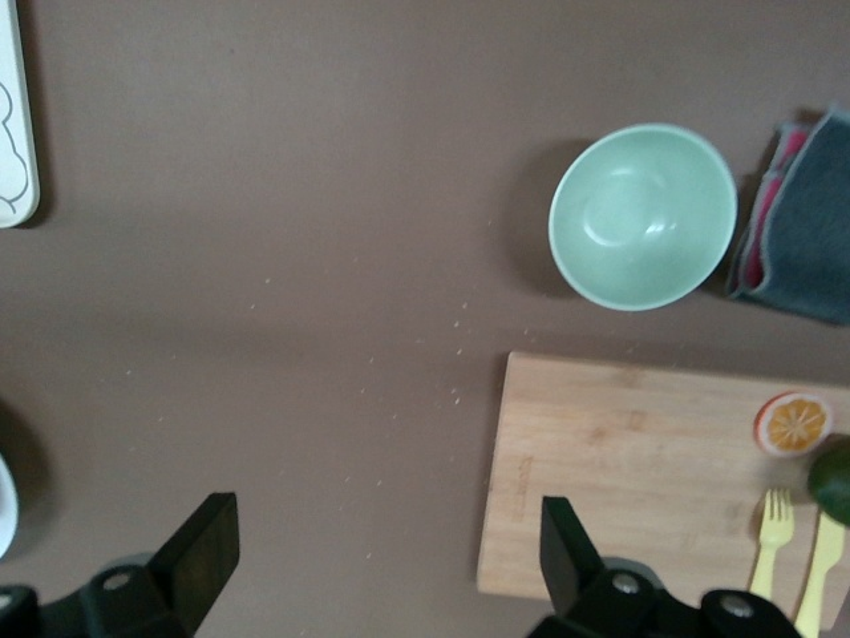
Teleop here, how wide is the green bowl at (644, 205) so I can set the jaws? Give it in cm. Leave out the unit.
=> 12.1
Is the green bowl at (644, 205) or is the yellow plastic fork at (777, 519) the farther one from the camera?
=> yellow plastic fork
